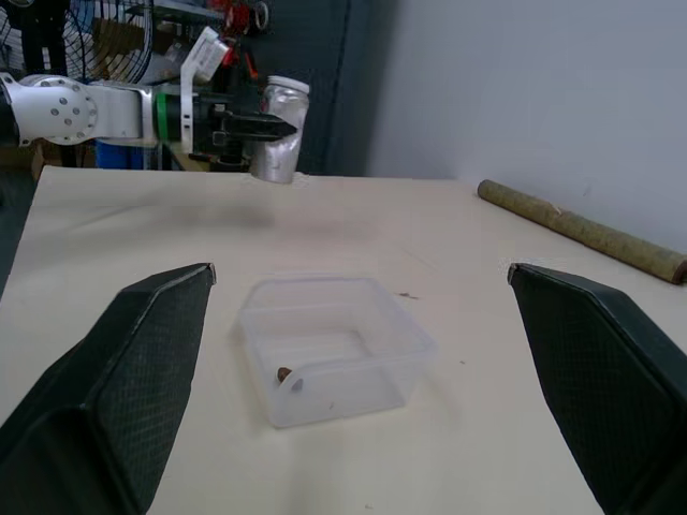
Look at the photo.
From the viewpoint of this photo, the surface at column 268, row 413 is 24.5 centimetres away.
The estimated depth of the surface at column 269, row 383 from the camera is 24.4 centimetres.
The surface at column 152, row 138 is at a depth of 41.7 centimetres.
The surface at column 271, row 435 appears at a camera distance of 23.9 centimetres.
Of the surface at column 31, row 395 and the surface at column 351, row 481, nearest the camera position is the surface at column 31, row 395.
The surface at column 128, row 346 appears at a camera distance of 6.2 centimetres.
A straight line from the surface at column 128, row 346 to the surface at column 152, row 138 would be 40.6 centimetres long.
